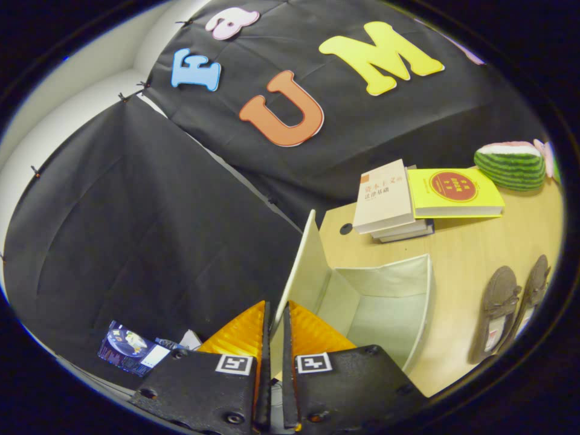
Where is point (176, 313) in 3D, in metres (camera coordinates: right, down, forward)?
(-0.569, 0.559, 0.776)

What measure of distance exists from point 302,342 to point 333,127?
2.454 ft

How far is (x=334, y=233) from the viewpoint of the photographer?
29.82 inches

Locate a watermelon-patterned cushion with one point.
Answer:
[510,166]

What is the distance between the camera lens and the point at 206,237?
2.957 feet

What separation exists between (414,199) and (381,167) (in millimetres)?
268

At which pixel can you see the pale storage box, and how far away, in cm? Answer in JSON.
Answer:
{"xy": [401, 302], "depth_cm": 34.8}

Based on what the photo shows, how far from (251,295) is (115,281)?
2.397ft

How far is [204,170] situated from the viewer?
0.938 metres

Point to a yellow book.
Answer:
[452, 192]

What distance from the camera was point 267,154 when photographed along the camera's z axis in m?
0.879

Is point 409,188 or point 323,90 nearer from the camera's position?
point 409,188

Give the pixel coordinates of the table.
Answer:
(461,254)

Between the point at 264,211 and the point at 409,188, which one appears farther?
the point at 264,211

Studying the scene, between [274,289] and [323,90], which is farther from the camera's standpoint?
[274,289]

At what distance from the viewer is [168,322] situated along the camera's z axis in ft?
2.429

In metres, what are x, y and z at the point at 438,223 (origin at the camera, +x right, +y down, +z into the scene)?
(0.415, 0.012, 0.436)

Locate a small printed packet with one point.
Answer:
(129, 349)

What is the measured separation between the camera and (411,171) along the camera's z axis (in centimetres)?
49.0

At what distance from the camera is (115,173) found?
0.718 meters

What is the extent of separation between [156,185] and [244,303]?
33.05 inches

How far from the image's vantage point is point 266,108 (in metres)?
0.704
